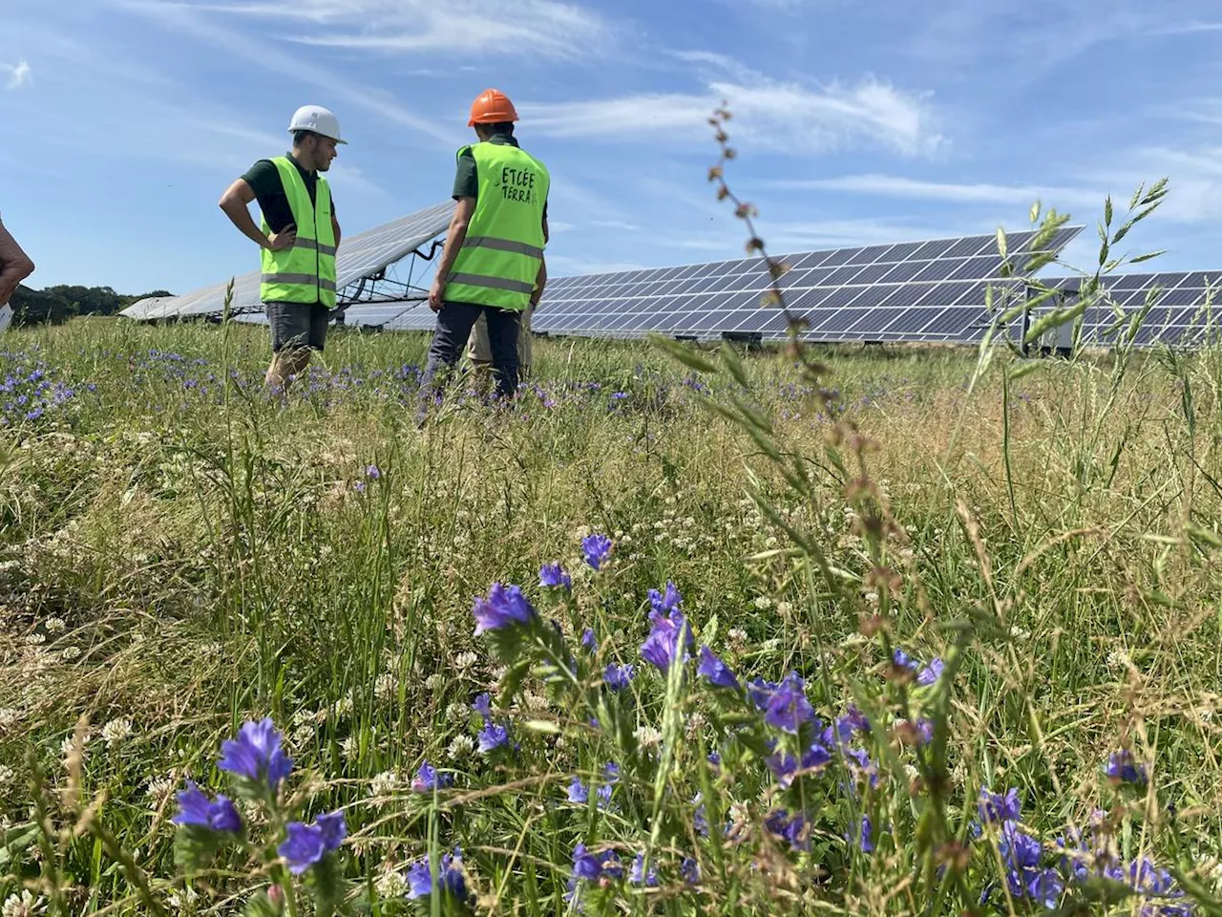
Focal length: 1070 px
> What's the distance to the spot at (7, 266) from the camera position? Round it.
About 3.8 m
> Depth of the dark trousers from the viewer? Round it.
About 4.8 m
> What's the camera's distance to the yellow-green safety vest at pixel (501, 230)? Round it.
About 4.9 m
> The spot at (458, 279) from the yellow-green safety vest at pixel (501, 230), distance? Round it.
About 0.3 m
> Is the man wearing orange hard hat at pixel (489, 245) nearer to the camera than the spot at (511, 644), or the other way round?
The spot at (511, 644)
